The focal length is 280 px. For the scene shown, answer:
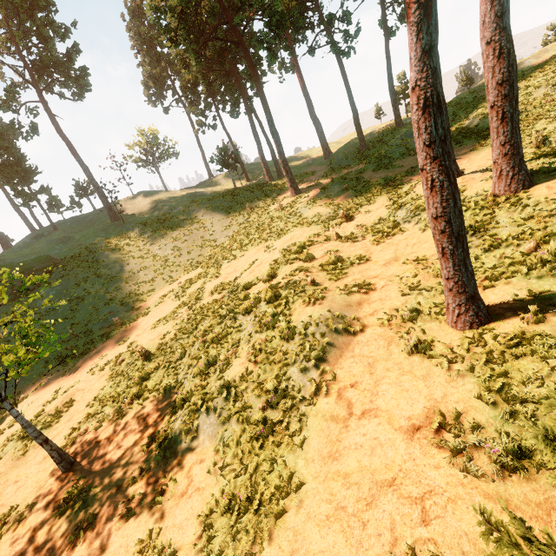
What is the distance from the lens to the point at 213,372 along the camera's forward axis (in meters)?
9.54

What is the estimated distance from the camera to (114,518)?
687 cm

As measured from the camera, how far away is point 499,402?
4.74 metres

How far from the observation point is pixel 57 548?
23.0 ft

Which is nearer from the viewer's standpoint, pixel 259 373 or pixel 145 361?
pixel 259 373

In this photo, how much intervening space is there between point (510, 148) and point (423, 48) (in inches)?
277

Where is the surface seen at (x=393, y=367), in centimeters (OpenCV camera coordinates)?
(263, 203, 634)

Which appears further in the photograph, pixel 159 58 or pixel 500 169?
pixel 159 58

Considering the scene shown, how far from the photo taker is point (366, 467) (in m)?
4.79

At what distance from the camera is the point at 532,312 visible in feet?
18.5

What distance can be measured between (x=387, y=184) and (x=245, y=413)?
16.8 meters

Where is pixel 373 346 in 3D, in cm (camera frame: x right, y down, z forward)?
(246, 176, 718)

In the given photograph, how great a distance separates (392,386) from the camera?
19.5ft

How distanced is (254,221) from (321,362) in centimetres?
2024

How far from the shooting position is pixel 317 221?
1838cm

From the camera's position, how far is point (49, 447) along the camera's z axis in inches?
364

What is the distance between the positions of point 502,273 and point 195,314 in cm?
1303

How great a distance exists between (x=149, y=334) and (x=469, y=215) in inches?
653

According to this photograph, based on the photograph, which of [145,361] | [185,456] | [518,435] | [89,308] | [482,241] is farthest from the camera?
[89,308]

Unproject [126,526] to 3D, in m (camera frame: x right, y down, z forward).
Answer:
(-3.59, 5.87, 6.57)

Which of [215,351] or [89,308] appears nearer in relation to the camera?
[215,351]

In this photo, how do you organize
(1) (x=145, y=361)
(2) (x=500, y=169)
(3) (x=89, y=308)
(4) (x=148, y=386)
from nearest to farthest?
(2) (x=500, y=169)
(4) (x=148, y=386)
(1) (x=145, y=361)
(3) (x=89, y=308)

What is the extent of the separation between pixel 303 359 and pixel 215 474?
3391 mm
